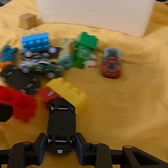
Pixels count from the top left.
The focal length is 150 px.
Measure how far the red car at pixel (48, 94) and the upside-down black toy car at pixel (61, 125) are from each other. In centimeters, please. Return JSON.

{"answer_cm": 5.3}

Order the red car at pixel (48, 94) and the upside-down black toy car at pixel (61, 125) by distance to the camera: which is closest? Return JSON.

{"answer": "upside-down black toy car"}

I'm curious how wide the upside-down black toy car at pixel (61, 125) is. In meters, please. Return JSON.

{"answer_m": 0.025}

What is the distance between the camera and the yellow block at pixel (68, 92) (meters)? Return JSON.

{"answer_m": 0.172}

